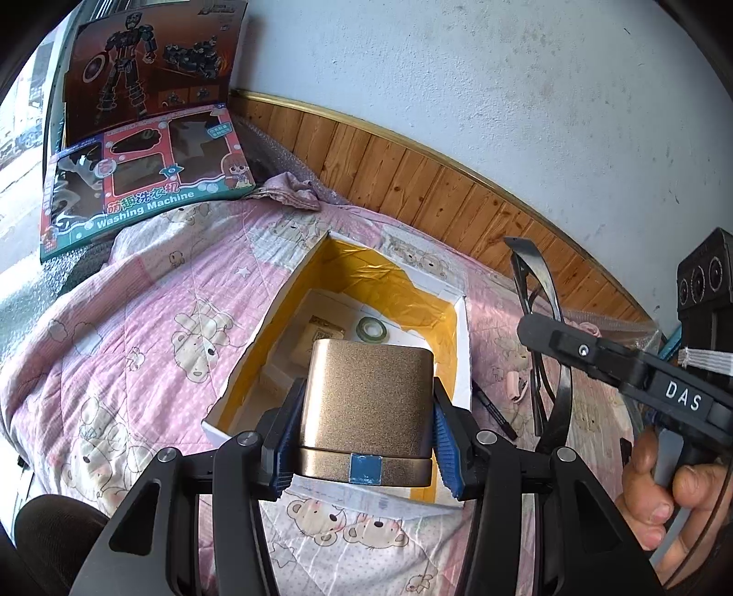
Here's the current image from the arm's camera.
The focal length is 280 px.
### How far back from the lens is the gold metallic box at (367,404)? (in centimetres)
9.1

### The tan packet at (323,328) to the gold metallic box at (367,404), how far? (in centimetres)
30.5

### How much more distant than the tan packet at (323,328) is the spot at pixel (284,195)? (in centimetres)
16.7

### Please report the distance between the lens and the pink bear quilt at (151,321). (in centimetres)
31.6

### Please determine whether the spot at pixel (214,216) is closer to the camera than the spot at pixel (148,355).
nope

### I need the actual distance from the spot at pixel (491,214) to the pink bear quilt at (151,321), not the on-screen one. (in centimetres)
75.7

